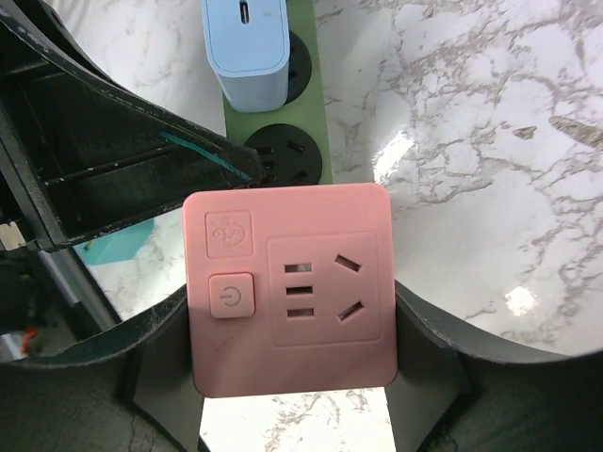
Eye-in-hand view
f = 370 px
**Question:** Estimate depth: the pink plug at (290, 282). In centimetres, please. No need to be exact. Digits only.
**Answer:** 10

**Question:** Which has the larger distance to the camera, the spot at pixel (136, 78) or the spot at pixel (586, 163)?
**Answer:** spot at pixel (136, 78)

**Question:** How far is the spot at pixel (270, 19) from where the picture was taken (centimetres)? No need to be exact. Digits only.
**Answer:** 13

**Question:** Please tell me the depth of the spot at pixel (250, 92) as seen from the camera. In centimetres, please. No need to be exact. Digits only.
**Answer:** 15

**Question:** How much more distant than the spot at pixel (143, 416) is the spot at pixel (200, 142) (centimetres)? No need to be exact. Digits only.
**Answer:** 7

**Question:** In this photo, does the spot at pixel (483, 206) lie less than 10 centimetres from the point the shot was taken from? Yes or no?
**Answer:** no

